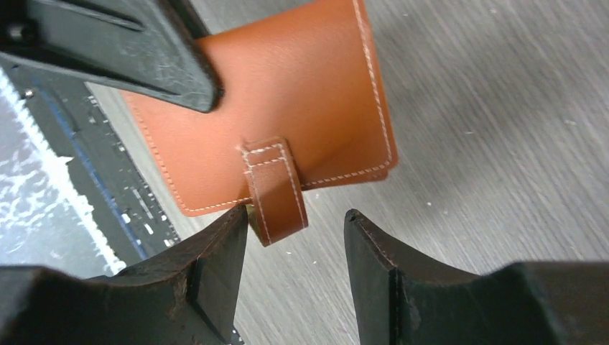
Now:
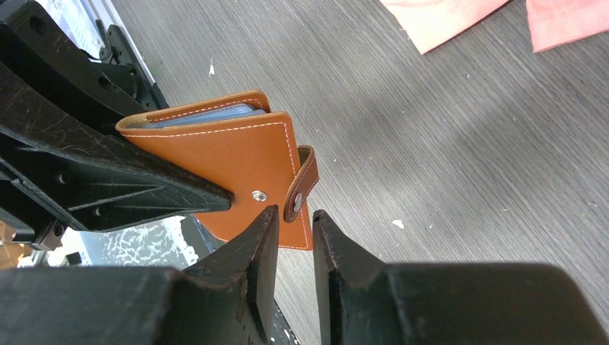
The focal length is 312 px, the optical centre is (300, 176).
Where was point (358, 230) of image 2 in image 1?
hidden
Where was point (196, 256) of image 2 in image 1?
[91, 208]
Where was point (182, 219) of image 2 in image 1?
[68, 160]
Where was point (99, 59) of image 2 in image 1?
out of view
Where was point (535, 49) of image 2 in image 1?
out of view
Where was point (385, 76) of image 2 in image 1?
out of view
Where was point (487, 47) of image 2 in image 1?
out of view
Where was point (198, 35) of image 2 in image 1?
out of view
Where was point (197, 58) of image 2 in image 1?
out of view
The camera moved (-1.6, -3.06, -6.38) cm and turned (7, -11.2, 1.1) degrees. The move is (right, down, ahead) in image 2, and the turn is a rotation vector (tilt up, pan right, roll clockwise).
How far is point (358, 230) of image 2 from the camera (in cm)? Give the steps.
Same point in image 1: hidden, so can't triangulate
Depth ≈ 29.9 cm
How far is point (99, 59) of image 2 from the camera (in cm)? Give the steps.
Same point in image 1: out of view, so can't triangulate
Depth ≈ 49.4 cm
